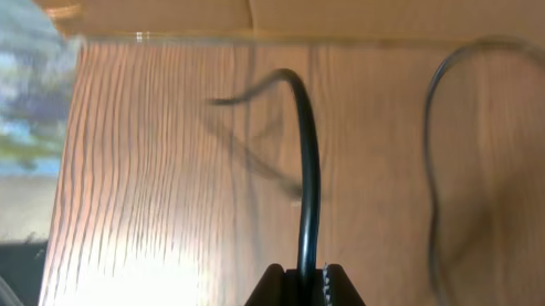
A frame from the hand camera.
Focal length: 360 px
Camera-to-point (82,198) range?
Answer: Around 0.383 meters
Tell me the distance from the camera to point (233,220).
Answer: Around 0.368 meters
Quick one: depth of point (511,240)?
Answer: Around 0.347 meters
How far from the camera would you say point (496,230) is?
Answer: Around 0.350 meters
